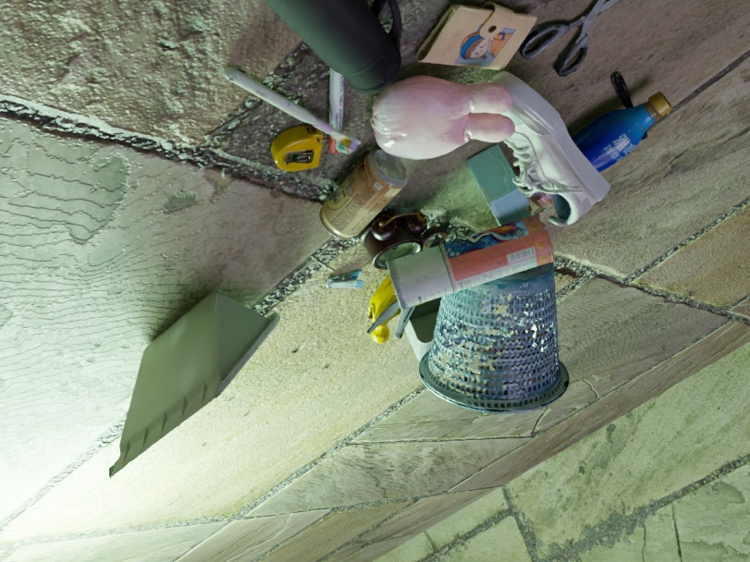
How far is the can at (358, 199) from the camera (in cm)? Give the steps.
Edge pixels: (397, 157), (329, 232)
Actual size across the view ≈ 12.4 cm
Size in the image = sqrt((397 - 329)^2 + (232 - 157)^2) = 101 px
Focal length ≈ 850 px
Depth = focal length * actual size / size in the image = 850 * 12.4 / 101 = 104.4 cm
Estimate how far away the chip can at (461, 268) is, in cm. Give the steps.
Edge pixels: (393, 287), (550, 236)
Actual size across the view ≈ 22.0 cm
Size in the image = sqrt((550 - 393)^2 + (287 - 236)^2) = 165 px
Depth = focal length * actual size / size in the image = 850 * 22.0 / 165 = 113.3 cm
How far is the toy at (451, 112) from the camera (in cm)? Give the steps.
Edge pixels: (370, 118), (510, 108)
Actual size across the view ≈ 15.5 cm
Size in the image = sqrt((510 - 370)^2 + (118 - 108)^2) = 140 px
Depth = focal length * actual size / size in the image = 850 * 15.5 / 140 = 94.1 cm
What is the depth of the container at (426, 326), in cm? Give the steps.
Edge pixels: (442, 298), (419, 362)
Actual size across the view ≈ 11.6 cm
Size in the image = sqrt((442 - 419)^2 + (362 - 298)^2) = 68 px
Depth = focal length * actual size / size in the image = 850 * 11.6 / 68 = 145.0 cm
